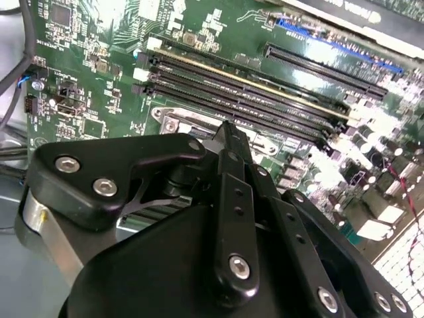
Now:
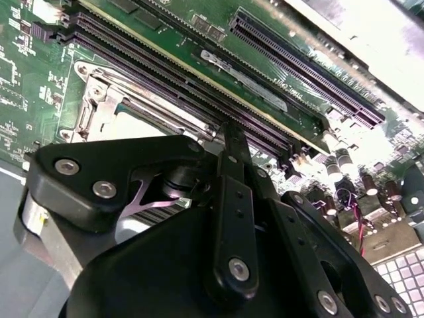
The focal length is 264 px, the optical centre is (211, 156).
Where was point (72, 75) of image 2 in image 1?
[149, 119]
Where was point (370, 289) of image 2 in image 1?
on the gripper
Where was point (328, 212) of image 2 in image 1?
[370, 180]
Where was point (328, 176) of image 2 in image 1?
[360, 149]
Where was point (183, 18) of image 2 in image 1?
[229, 58]
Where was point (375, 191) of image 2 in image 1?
[401, 150]
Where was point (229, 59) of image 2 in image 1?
[267, 77]
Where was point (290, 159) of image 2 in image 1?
[328, 141]
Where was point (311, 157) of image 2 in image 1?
[344, 133]
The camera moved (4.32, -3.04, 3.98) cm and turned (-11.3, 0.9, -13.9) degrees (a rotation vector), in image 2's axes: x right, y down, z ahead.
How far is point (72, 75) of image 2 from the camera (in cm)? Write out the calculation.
Same point in image 1: (149, 119)
Lens distortion: small
With the camera's turn undone = (149, 119) rotated by (11.3, -0.9, 13.9) degrees = (159, 48)
Disparity in x = 159 − 72 = 87 px
Pixels from centre = 159 − 211 = -52 px
Depth = (focal length × move right − pixels from centre × move ahead) ÷ disparity = (264 × 4.32 − (-52) × 3.98) ÷ 87 = (1140.48 − (-206.96)) ÷ 87 = 1347.44 ÷ 87 = 15.5 cm
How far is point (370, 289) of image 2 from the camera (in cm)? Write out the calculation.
Same point in image 1: it moves with the camera, so can't triangulate
Estimated depth ≈ 8.4 cm
